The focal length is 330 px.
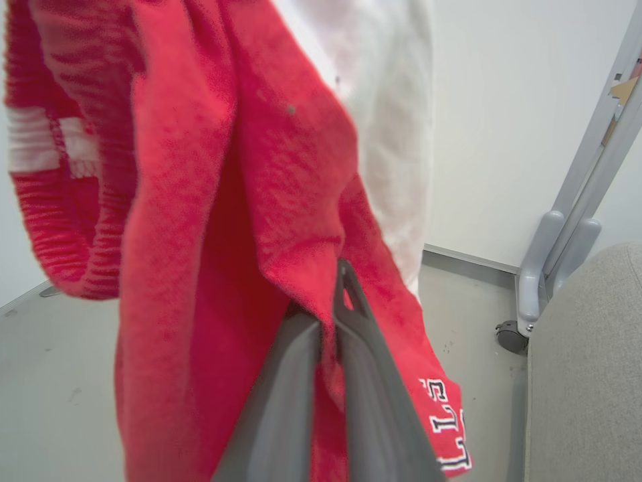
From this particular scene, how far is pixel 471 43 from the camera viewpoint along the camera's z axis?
1.979ft

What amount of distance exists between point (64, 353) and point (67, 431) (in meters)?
0.182

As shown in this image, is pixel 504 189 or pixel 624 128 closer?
pixel 624 128

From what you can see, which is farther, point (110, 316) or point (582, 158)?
point (110, 316)

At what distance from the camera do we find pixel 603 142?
0.593 metres

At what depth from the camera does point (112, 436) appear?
1.707 feet

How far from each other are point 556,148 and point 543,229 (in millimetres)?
171

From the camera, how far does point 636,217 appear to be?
62.2cm

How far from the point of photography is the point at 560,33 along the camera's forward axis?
543 millimetres

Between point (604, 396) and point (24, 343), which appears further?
point (24, 343)

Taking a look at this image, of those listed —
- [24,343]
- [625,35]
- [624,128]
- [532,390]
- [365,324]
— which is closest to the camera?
[365,324]

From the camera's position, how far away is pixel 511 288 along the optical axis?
824 mm

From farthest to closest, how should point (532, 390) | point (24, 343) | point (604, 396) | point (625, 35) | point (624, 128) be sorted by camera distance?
point (24, 343), point (624, 128), point (625, 35), point (532, 390), point (604, 396)

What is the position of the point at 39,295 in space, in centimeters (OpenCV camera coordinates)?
(-68.6, 13.3, 76.8)

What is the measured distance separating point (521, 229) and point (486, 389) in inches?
13.91

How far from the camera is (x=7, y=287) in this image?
64.1 centimetres

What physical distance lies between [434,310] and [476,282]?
17.2 cm

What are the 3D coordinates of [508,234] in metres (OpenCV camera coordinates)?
(0.427, -0.014, 0.748)

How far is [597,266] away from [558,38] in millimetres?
398

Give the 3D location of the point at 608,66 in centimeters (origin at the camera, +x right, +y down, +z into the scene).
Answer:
(48.6, -29.4, 53.7)

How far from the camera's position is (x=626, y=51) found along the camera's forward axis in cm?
51.8

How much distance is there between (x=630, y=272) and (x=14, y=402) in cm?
97.4

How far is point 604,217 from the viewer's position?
64.7 cm
